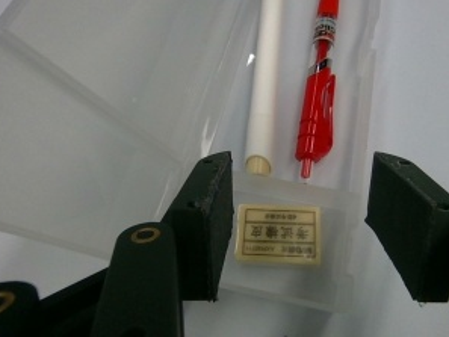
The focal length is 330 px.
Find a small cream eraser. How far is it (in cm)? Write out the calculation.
Position in the image: (278, 227)
Edge pixels: (277, 262), (280, 206)
Size in the image = √((280 − 277)² + (262 − 206)²) = 56 px
Real size ≈ 2.2 cm
Depth = focal length × real size / size in the image = 330 × 2.2 / 56 = 13.0 cm
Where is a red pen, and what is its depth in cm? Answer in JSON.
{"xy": [315, 144], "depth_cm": 14.9}
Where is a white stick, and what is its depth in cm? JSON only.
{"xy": [259, 144], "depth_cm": 14.7}
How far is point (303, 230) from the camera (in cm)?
13.1
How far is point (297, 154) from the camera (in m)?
0.149
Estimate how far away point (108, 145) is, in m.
0.156
